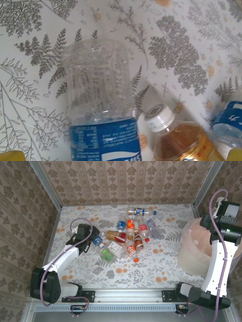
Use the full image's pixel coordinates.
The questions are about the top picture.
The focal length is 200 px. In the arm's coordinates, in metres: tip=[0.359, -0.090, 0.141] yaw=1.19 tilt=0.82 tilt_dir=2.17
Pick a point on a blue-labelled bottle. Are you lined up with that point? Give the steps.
Blue-labelled bottle: at (102, 140)
Going straight down, the gripper lands at: (74, 146)
Error right in the image ≈ 0.017 m
Error up in the image ≈ 0.006 m
Image right, in the arm's axes = (cos(yaw), sin(yaw)) = (cos(1.19), sin(1.19)) = (0.372, 0.928)
Image up, in the arm's axes = (-sin(yaw), cos(yaw)) = (-0.928, 0.372)
Move = error right × image right + error up × image up = 0.017 × (0.372, 0.928) + 0.006 × (-0.928, 0.372) = (0.001, 0.018) m
Goal = tip + move = (0.359, -0.090) + (0.001, 0.018) = (0.360, -0.072) m
Distance to move = √(0.001² + 0.018²) = 0.018 m
Lined up (within 0.02 m)? 0.018 < 0.02, so yes
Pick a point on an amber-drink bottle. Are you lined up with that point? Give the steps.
Amber-drink bottle: at (185, 155)
Going straight down, the gripper lands at: (74, 146)
Error right in the image ≈ 0.108 m
Error up in the image ≈ -0.014 m
Image right, in the arm's axes = (cos(yaw), sin(yaw)) = (cos(1.19), sin(1.19)) = (0.372, 0.928)
Image up, in the arm's axes = (-sin(yaw), cos(yaw)) = (-0.928, 0.372)
Move = error right × image right + error up × image up = 0.108 × (0.372, 0.928) + (-0.014) × (-0.928, 0.372) = (0.053, 0.095) m
Goal = tip + move = (0.359, -0.090) + (0.053, 0.095) = (0.412, 0.005) m
Distance to move = √(0.053² + 0.095²) = 0.109 m
Lined up (within 0.02 m)? 0.109 ≥ 0.02, so no
